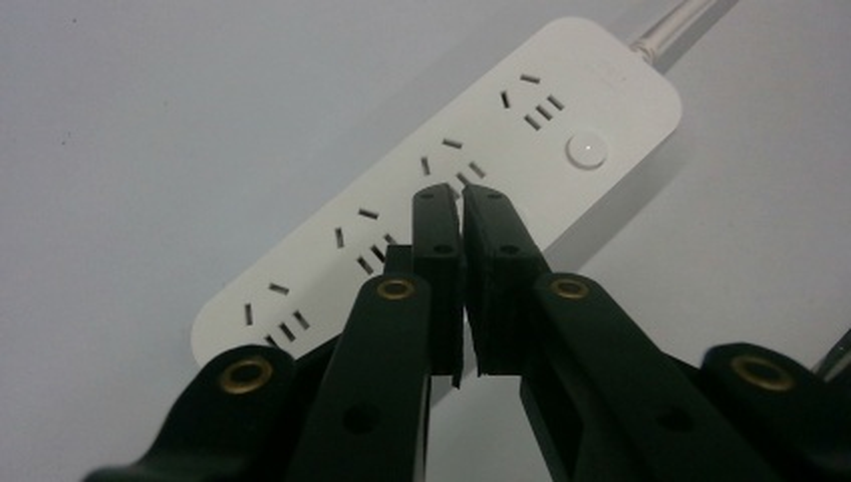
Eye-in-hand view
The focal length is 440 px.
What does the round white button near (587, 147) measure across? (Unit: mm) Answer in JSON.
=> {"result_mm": 15}
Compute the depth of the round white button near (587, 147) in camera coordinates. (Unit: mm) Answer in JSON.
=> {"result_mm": 163}
